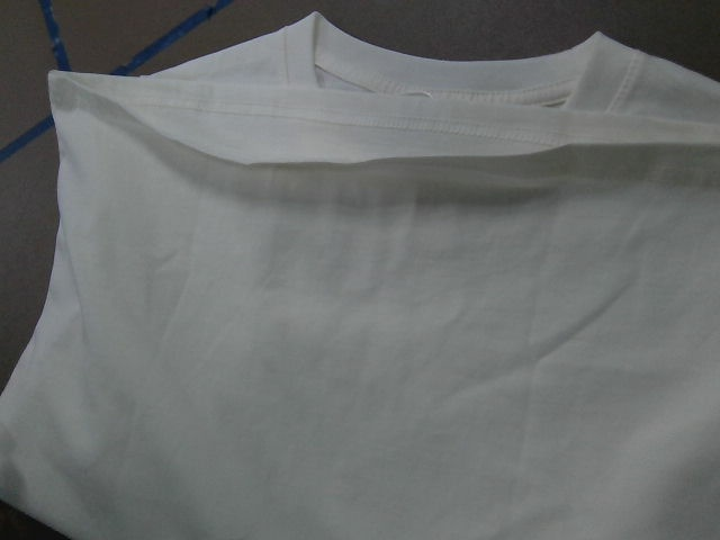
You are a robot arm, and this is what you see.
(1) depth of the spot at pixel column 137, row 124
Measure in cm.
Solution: The spot at pixel column 137, row 124 sits about 35.6cm away.
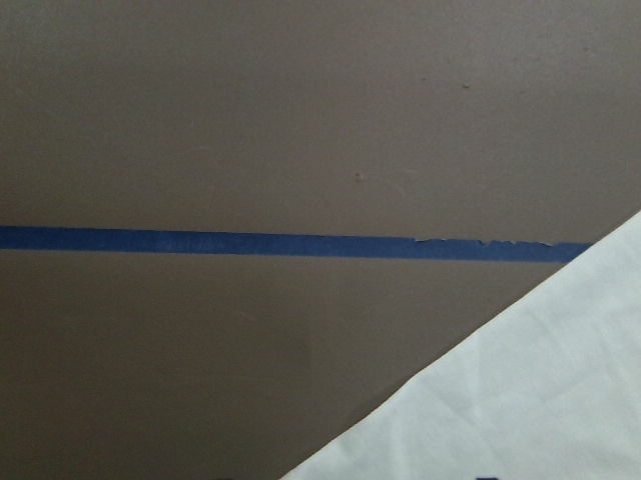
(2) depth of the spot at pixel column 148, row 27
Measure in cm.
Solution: The spot at pixel column 148, row 27 sits about 21.4cm away.
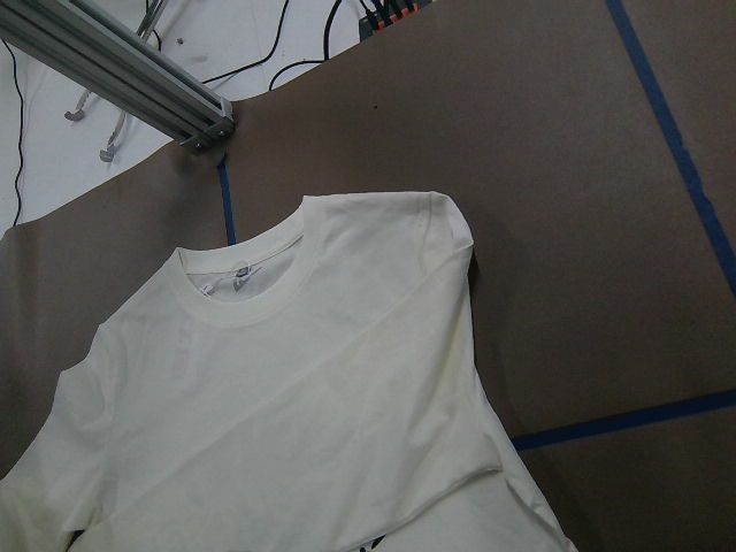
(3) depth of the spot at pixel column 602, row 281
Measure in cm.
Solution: The spot at pixel column 602, row 281 sits about 38.7cm away.
